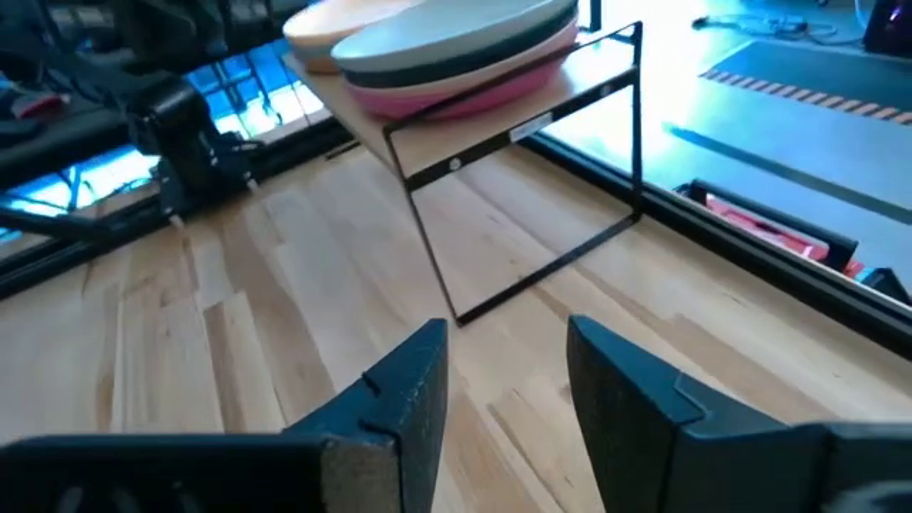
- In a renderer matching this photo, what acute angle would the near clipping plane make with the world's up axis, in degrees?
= 41
